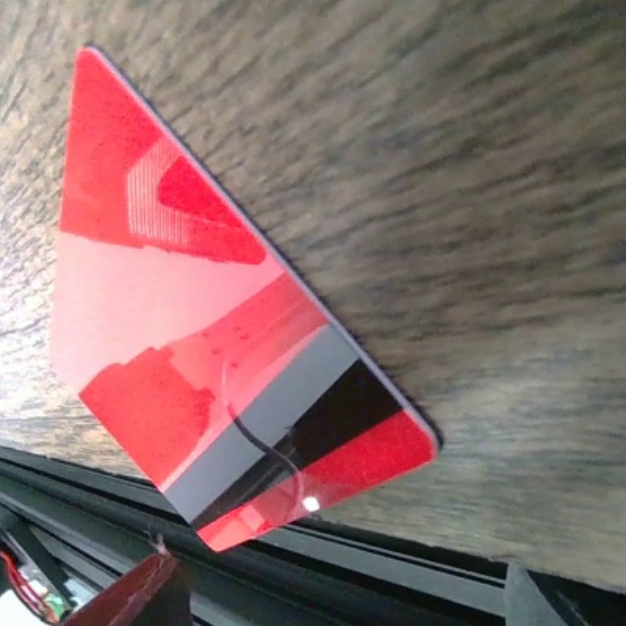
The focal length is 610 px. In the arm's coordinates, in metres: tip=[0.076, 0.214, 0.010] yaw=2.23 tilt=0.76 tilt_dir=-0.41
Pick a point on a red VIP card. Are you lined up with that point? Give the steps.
Red VIP card: at (235, 390)
Where the gripper would land if it went straight down: (348, 591)
Gap right in the image ≈ -0.019 m
Gap up in the image ≈ 0.034 m
Image right, in the arm's axes = (cos(yaw), sin(yaw)) = (cos(2.23), sin(2.23)) = (-0.612, 0.790)
Image up, in the arm's axes = (-sin(yaw), cos(yaw)) = (-0.790, -0.612)
Move = gap right × image right + gap up × image up = -0.019 × (-0.612, 0.790) + 0.034 × (-0.790, -0.612) = (-0.015, -0.036) m
New position = tip + move = (0.076, 0.214) + (-0.015, -0.036) = (0.061, 0.178) m
Distance to move = √((-0.015)² + (-0.036)²) = 0.039 m
Lined up (within 0.02 m)? 0.039 ≥ 0.02, so no
